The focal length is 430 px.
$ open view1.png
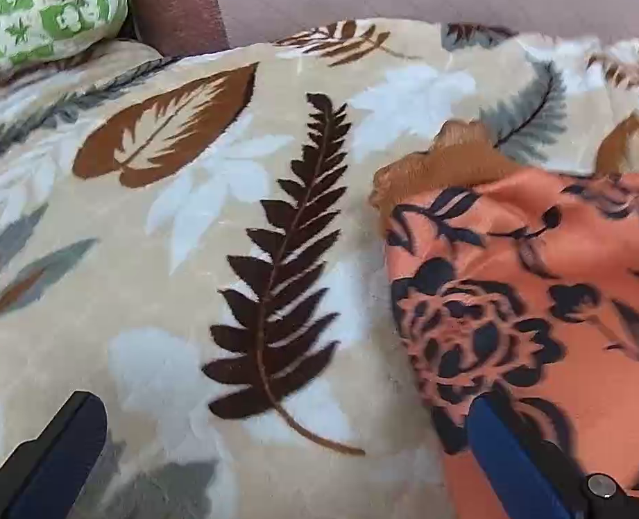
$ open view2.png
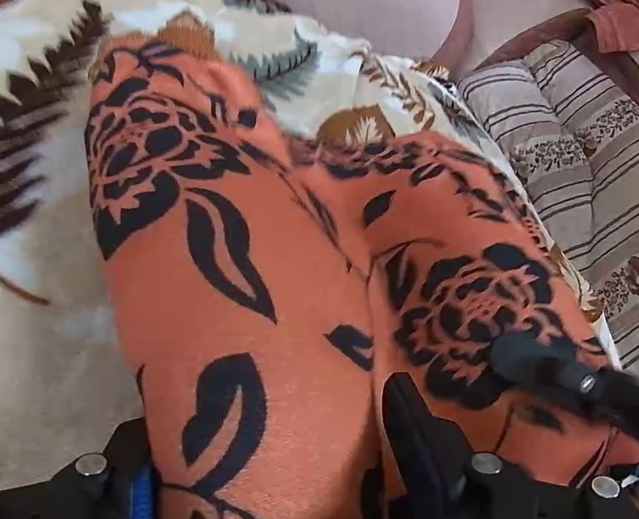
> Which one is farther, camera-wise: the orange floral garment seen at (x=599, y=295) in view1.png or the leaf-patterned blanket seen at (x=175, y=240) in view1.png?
The leaf-patterned blanket
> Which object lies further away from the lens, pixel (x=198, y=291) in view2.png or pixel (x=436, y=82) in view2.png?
Pixel (x=436, y=82) in view2.png
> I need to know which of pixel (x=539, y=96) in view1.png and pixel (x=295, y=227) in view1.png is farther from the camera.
Pixel (x=539, y=96) in view1.png
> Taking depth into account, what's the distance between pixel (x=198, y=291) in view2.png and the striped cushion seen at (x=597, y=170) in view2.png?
75.0 cm
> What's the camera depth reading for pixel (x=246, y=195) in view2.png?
11.8 cm
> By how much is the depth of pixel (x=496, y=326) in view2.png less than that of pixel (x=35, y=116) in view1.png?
14.7 cm
